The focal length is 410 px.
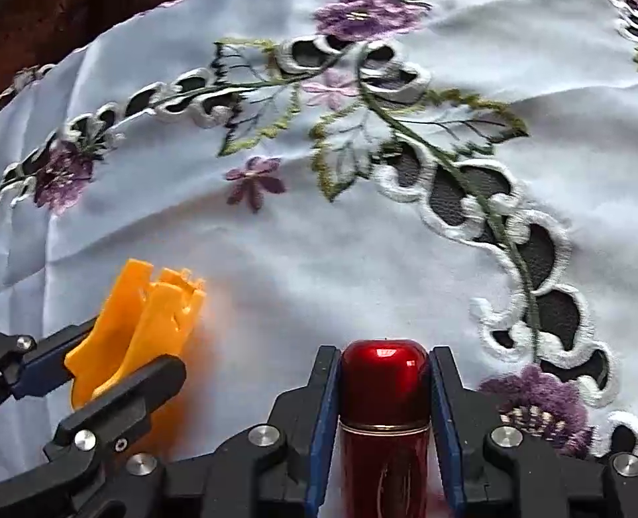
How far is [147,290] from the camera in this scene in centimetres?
14.2

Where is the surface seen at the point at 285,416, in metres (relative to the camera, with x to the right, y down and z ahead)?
(-0.009, 0.036, 0.090)

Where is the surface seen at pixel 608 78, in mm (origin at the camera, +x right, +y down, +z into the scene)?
(144, -94, 154)

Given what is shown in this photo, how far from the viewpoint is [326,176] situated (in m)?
0.171

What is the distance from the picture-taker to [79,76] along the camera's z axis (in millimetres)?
252

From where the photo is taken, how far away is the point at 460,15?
0.189m

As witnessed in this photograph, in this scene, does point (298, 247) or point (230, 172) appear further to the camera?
point (230, 172)

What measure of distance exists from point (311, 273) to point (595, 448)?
0.407 feet

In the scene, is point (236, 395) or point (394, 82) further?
point (394, 82)

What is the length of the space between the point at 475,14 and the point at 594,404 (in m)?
0.206

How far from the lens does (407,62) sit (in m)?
0.184

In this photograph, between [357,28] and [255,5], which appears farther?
[255,5]

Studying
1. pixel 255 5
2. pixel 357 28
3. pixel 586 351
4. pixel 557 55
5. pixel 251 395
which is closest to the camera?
pixel 586 351

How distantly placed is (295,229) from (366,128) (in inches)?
2.19

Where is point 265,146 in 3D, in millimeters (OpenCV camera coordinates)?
(-26, -52, 184)

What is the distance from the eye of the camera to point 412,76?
0.180 metres

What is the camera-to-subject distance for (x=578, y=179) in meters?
0.142

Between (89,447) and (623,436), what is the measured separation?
6.77 inches

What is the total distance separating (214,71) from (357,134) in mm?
104

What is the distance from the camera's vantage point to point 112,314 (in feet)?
0.450

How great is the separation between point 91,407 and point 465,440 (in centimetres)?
10.8

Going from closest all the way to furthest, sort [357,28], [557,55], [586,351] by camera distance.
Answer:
[586,351] < [557,55] < [357,28]

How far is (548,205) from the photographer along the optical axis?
14.1 cm
